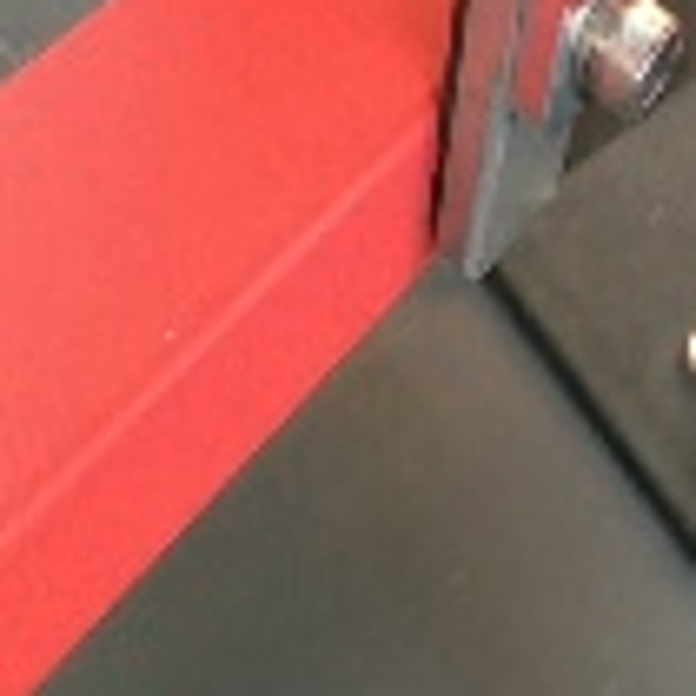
**Is the point at (626,639) further away from the camera than the point at (480,16)?**
Yes

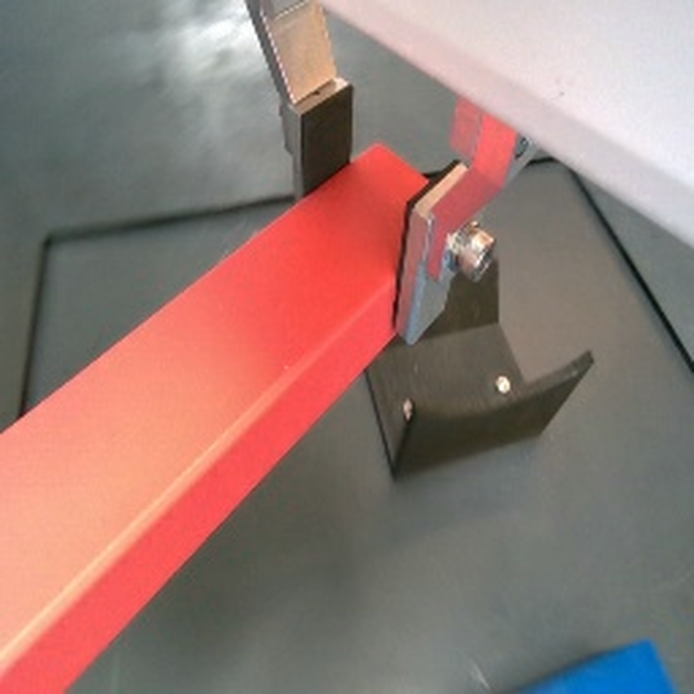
**Is the red-orange rectangular block near (218,407) further away from the camera than the point at (378,267)?**
No

